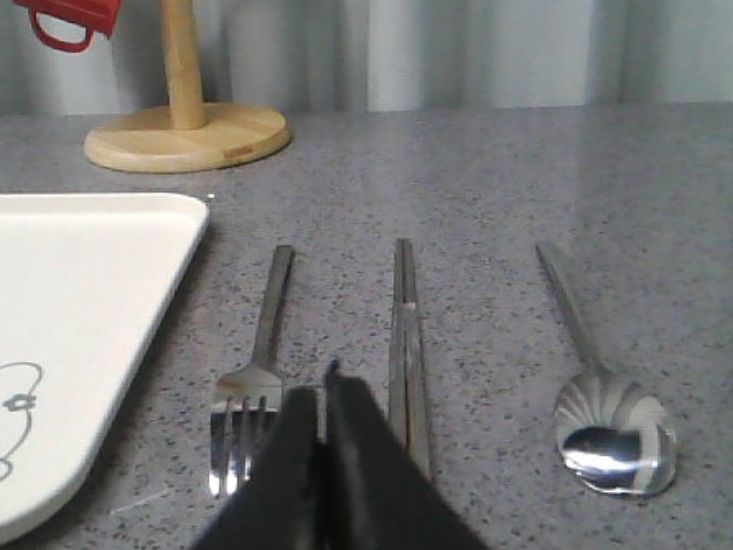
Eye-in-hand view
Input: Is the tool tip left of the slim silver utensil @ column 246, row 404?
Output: No.
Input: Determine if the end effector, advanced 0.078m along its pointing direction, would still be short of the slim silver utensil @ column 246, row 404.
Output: Yes.
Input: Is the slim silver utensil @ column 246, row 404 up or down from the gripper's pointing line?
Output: Down.
